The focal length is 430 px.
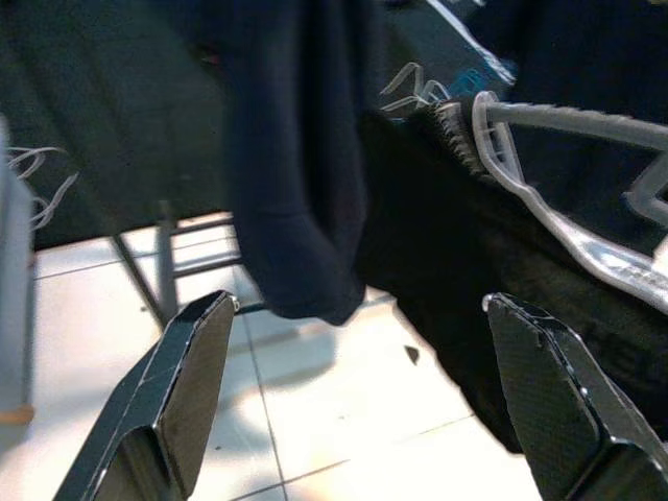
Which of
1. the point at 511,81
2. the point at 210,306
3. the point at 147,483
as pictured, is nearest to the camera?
the point at 147,483

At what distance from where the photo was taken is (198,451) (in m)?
0.08

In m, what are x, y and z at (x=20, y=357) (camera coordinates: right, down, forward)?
(-0.539, 0.183, 0.720)

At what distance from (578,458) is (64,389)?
0.98 metres

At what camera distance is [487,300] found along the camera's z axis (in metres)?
0.11

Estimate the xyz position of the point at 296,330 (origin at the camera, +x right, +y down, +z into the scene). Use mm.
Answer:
(-89, 176, 934)

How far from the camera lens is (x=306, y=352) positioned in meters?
0.90

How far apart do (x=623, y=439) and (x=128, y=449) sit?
75 mm

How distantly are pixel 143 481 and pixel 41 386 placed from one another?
3.182 ft

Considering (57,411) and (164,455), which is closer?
(164,455)

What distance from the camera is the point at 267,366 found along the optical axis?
0.88 m

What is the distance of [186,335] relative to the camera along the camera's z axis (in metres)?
0.08

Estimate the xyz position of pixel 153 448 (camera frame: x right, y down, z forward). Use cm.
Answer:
(-2.9, 3.1, 6.6)

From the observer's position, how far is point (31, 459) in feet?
2.51

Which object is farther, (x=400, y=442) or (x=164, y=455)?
(x=400, y=442)

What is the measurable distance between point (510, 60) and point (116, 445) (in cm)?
77.1

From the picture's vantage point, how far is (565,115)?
0.20 metres

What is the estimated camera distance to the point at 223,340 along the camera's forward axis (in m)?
0.10

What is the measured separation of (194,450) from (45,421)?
36.80 inches

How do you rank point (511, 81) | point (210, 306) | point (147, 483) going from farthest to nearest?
point (511, 81)
point (210, 306)
point (147, 483)

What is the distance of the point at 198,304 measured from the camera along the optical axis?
0.10m

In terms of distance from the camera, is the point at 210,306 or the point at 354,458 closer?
the point at 210,306

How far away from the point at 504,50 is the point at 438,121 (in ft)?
1.82
